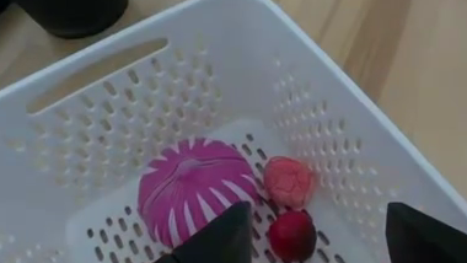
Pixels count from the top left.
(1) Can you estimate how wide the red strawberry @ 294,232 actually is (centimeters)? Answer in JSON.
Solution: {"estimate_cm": 2.2}
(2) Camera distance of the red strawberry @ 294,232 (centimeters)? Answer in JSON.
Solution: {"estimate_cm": 18.2}
